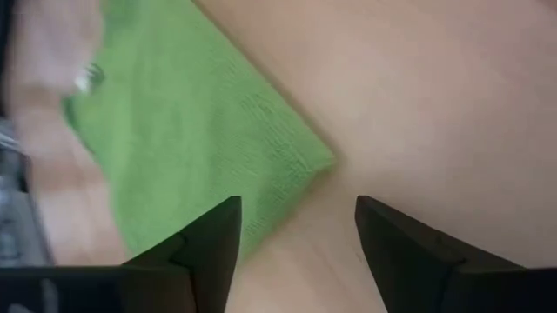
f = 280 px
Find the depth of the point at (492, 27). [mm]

Looks like 89 mm.

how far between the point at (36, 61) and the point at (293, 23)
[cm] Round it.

39 cm or so.

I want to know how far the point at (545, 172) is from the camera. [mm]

The depth is 83 mm.

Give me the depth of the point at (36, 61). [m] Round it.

Roughly 0.36 m.

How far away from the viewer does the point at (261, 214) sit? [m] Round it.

I'd say 0.14 m.

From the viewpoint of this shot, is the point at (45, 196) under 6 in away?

no

